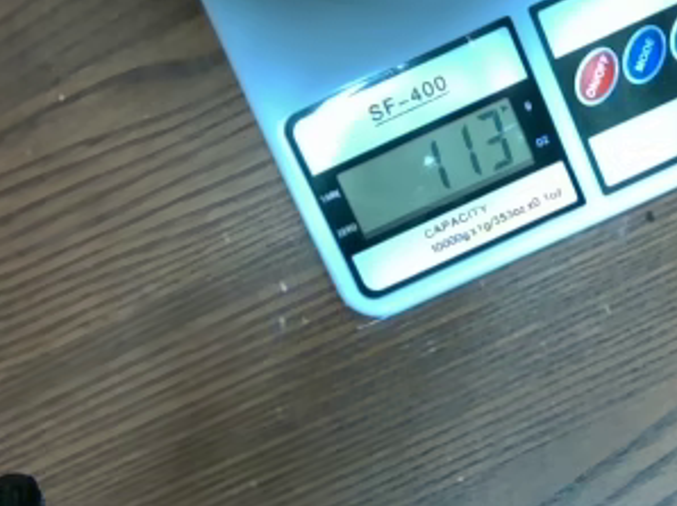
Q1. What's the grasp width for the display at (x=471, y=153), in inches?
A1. 0.8 in

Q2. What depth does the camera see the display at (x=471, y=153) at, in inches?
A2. 8.1 in

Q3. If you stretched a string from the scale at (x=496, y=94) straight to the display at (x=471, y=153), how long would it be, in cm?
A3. 1.7 cm

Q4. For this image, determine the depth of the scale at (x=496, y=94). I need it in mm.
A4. 203 mm

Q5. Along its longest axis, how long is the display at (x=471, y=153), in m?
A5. 0.052 m

